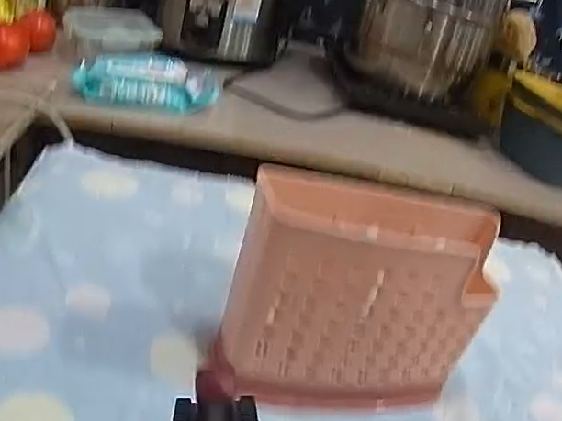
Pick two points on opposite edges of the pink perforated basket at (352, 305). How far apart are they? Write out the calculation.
Physical size ≈ 16.3 cm
Edge pixels: (337, 410), (379, 185)
Apparent size = √((379 − 337)² + (410 − 185)²) = 229 px
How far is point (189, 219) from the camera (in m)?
0.56
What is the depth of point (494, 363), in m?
0.47
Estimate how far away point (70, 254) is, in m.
0.47
